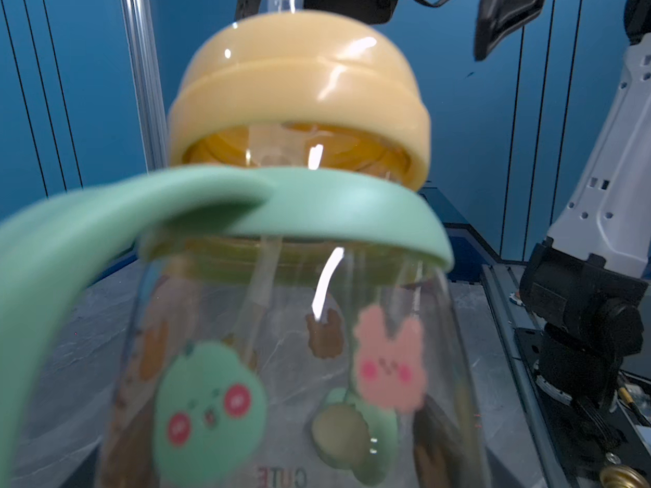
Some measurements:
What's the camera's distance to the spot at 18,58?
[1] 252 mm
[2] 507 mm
2
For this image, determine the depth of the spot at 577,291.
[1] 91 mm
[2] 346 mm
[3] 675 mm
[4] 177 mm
2
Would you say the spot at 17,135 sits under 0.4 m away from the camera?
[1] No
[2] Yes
1
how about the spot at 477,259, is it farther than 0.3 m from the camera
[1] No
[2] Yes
2
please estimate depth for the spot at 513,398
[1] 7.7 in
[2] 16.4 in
2
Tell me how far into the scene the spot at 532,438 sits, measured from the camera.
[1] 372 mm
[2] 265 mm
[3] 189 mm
1
